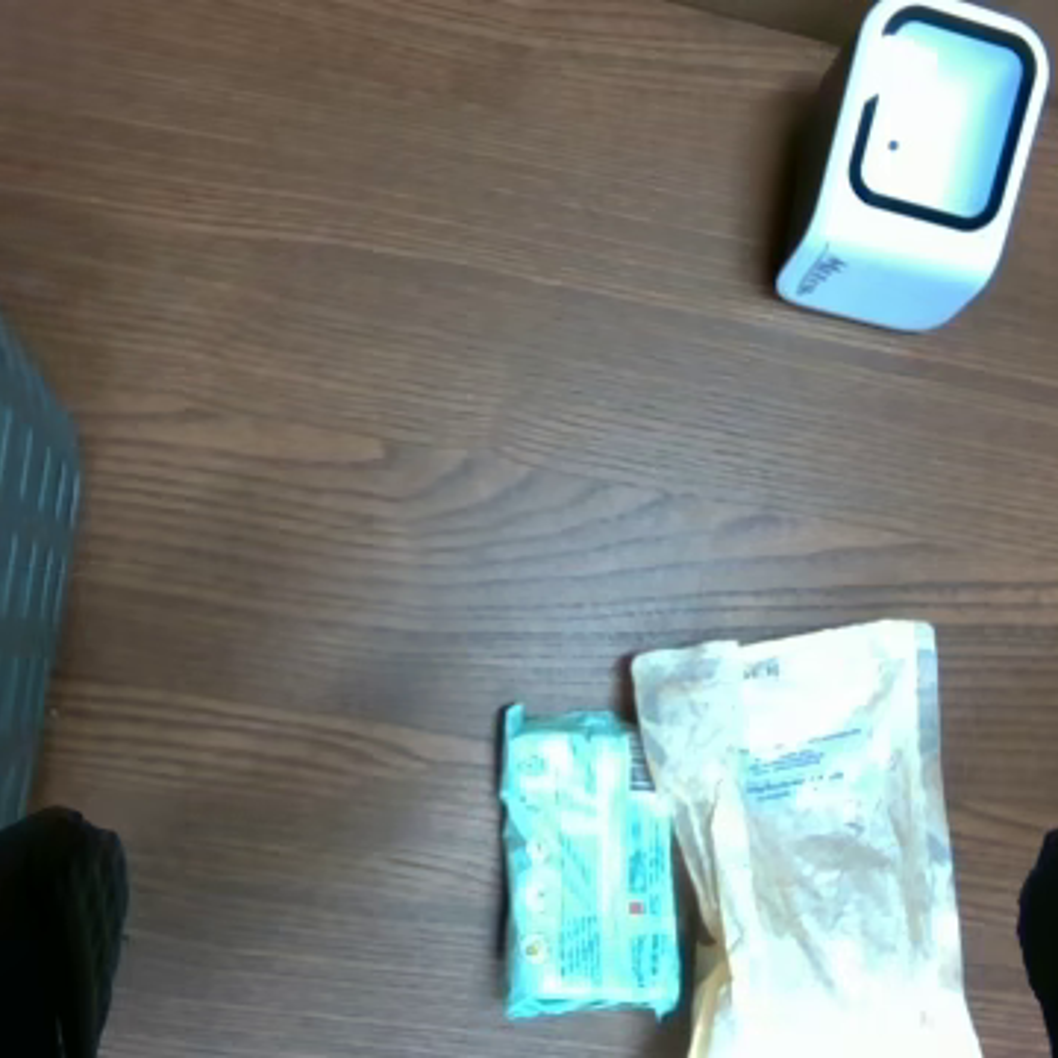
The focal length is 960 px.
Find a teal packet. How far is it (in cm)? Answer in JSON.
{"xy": [592, 959], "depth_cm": 38.3}
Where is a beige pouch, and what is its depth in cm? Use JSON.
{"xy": [792, 721], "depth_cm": 42.3}
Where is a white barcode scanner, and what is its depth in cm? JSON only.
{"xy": [930, 98], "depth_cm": 41.4}
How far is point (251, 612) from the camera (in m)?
0.410
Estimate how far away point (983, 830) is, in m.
0.451
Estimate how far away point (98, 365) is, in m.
0.414
